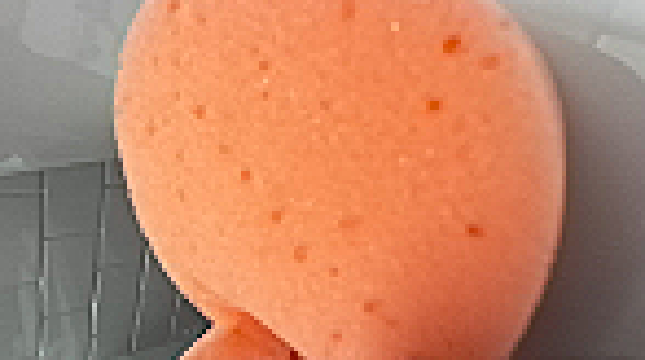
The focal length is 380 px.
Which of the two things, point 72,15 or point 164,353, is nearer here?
point 72,15

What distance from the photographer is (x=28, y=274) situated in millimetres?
544

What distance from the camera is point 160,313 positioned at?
77.4cm

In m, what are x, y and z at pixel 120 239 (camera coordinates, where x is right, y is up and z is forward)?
(-0.343, -0.101, 0.627)

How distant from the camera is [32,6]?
0.886ft

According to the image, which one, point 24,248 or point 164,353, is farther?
point 164,353

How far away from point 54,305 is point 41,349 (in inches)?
3.72

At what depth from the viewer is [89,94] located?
326 millimetres

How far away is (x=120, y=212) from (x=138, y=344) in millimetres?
339

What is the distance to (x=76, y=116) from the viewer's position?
331mm

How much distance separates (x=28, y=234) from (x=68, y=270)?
0.095 m

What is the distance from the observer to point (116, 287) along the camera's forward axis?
0.665 meters

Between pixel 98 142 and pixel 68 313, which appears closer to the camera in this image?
pixel 98 142

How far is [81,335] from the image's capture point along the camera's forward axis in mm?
662

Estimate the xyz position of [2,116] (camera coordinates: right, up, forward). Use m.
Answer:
(-0.261, 0.052, 0.294)

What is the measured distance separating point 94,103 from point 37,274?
38.4 cm

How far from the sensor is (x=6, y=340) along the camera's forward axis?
567mm
